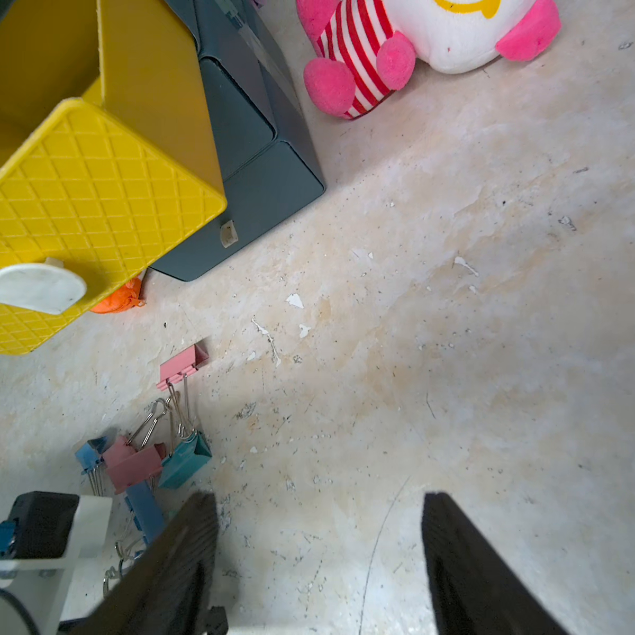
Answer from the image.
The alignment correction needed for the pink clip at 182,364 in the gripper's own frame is 12.6 centimetres to the left and 10.7 centimetres down.
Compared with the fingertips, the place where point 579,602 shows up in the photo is lower.
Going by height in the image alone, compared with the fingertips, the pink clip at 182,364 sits higher.
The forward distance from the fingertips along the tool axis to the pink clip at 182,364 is 21.7 centimetres.
